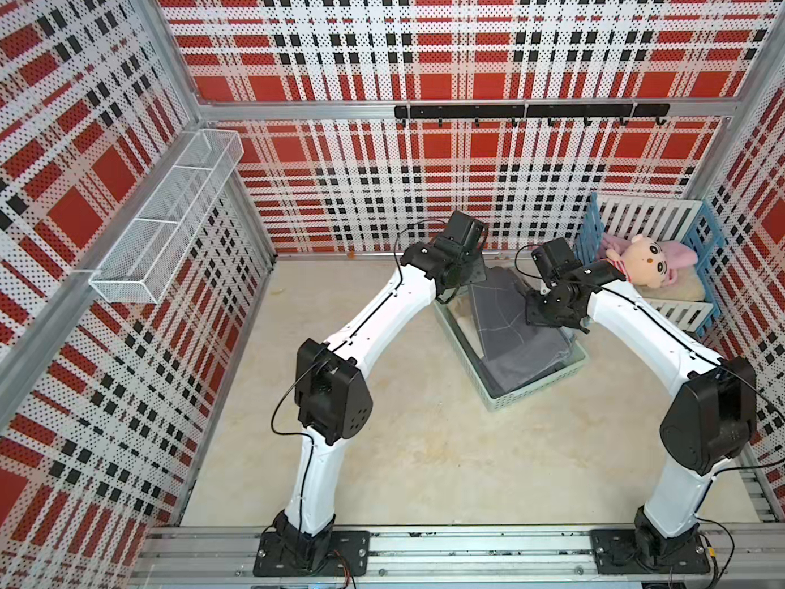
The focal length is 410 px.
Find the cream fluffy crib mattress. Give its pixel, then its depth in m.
(689, 283), 1.052 m
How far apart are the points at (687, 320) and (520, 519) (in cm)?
63.3
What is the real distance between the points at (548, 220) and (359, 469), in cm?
83.2
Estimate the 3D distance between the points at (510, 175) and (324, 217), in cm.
54.1
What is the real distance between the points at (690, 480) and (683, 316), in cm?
58.6
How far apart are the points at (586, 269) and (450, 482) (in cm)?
50.5
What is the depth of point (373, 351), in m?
0.549
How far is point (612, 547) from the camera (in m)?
0.747
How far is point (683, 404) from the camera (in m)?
0.479
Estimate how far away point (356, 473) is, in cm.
84.0
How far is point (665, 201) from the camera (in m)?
1.091
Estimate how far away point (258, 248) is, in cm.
120.0
